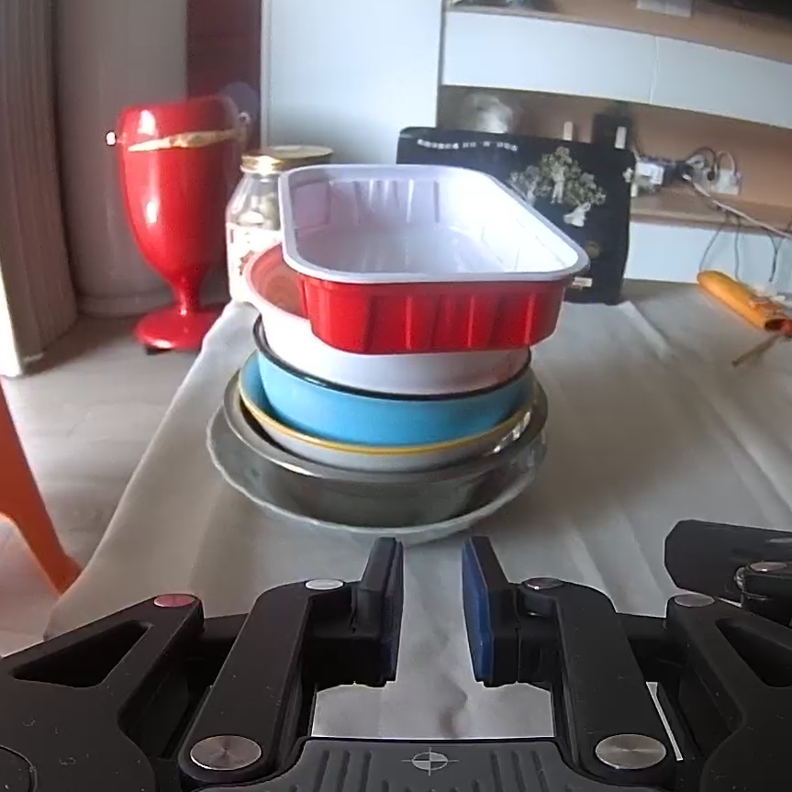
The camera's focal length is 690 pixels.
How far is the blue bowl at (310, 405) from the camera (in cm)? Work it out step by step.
Real size ≈ 12.0 cm
Opposite edges: (259, 376), (510, 414)
Size in the image = √((510 - 259)² + (414 - 376)²) = 254 px
Depth = focal length · real size / size in the image = 690 · 12.0 / 254 = 32.6 cm
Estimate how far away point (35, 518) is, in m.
0.740
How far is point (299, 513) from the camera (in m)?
0.306
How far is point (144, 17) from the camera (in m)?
1.380
